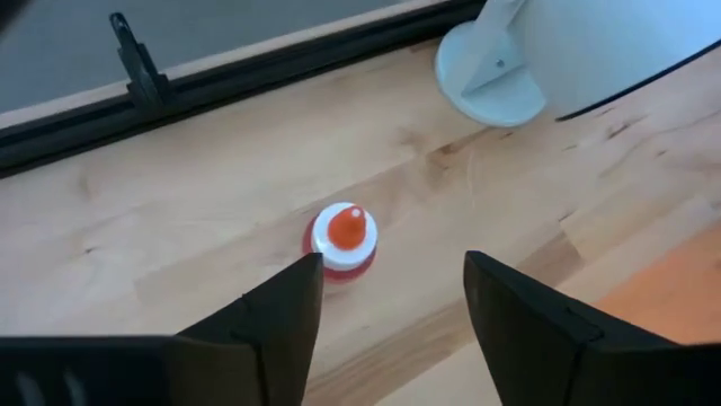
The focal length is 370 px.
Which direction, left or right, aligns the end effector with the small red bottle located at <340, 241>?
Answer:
Left, no doubt.
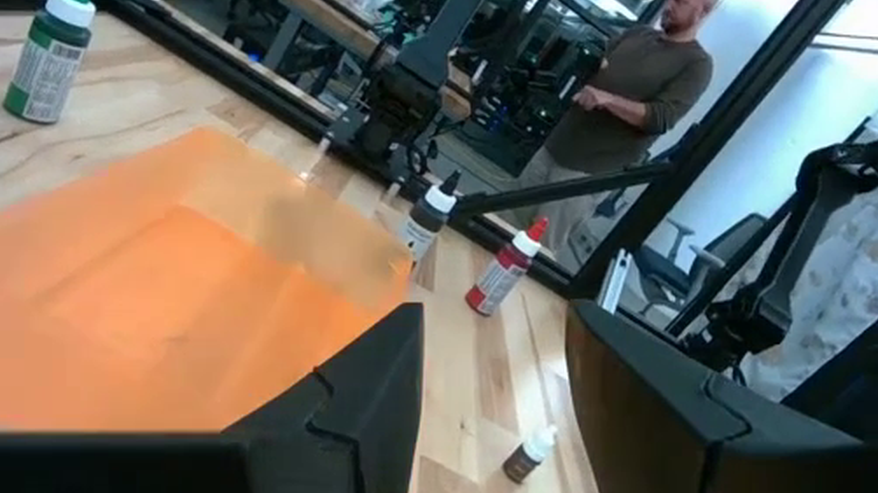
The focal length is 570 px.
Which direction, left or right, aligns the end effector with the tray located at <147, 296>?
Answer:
Left, no doubt.
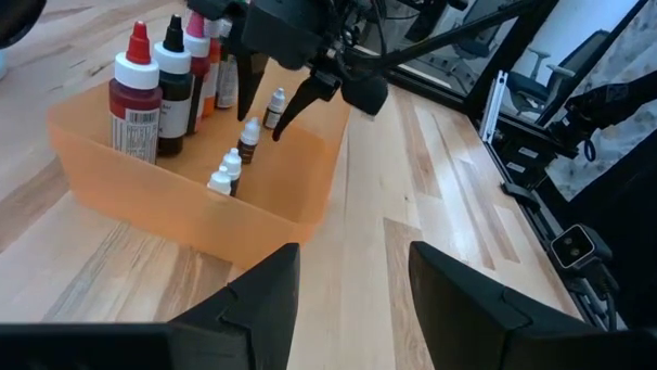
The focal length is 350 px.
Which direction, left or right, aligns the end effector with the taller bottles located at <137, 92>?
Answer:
Left, no doubt.
